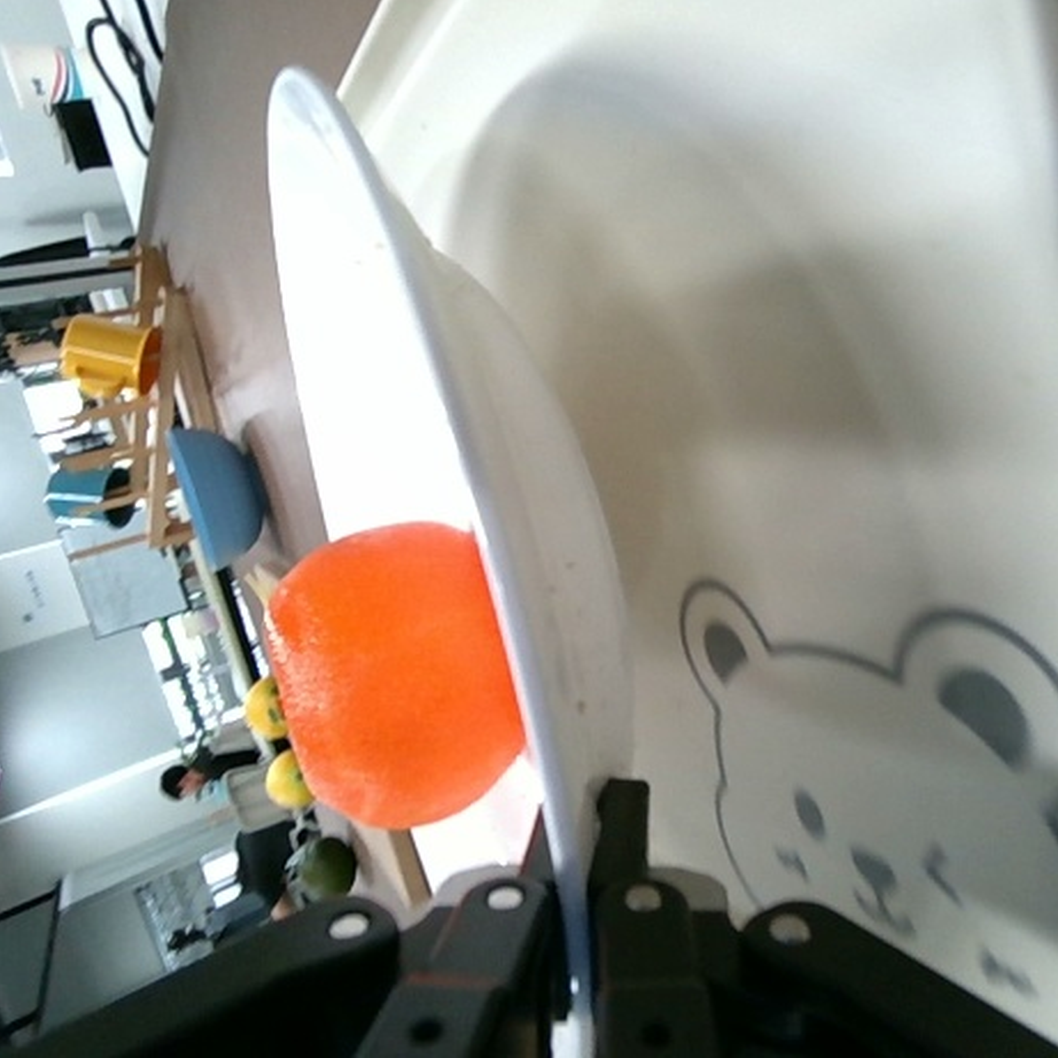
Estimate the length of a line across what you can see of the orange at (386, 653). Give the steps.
True size ≈ 6.4 cm
Opposite edges: (357, 535), (428, 820)
Size in the image = √((428 - 357)² + (820 - 535)²) = 294 px
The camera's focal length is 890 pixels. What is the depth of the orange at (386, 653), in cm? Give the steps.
Distance = focal length · true size / size in the image = 890 · 6.4 / 294 = 19.4 cm
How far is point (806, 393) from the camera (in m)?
0.15
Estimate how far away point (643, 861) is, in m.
0.13
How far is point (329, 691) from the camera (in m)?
0.18
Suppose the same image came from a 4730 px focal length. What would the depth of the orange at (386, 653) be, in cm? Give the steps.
Distance = focal length · true size / size in the image = 4730 · 6.4 / 294 = 103.0 cm
